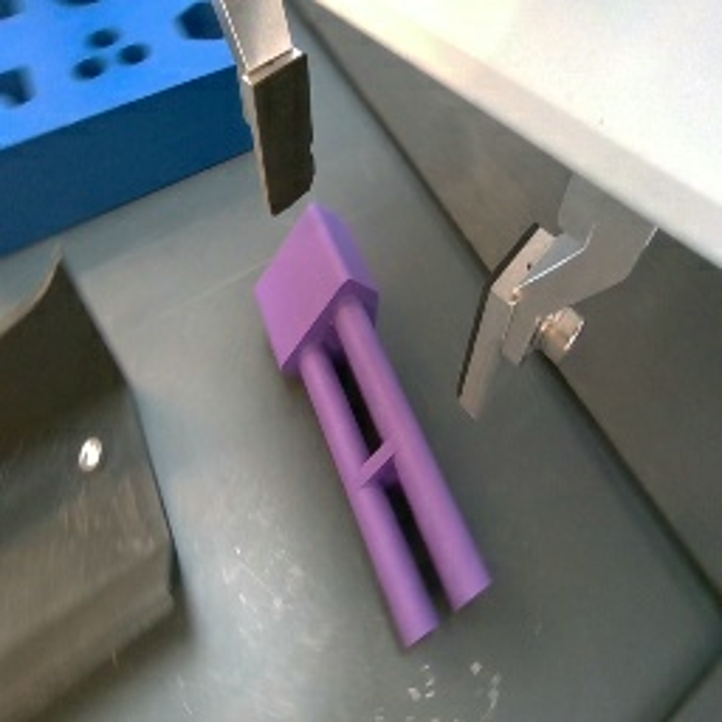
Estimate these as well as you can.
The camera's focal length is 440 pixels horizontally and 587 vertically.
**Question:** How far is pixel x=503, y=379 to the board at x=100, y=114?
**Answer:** 25.6cm

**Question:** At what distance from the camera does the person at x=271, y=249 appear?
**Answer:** The camera can't see the person from here.

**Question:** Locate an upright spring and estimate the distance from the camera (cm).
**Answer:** I'd need a view that shows the upright spring, and this one doesn't.

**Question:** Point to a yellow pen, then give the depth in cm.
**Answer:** This image doesn't seem to have a yellow pen in it.

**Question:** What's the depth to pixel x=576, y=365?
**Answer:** 23.4cm

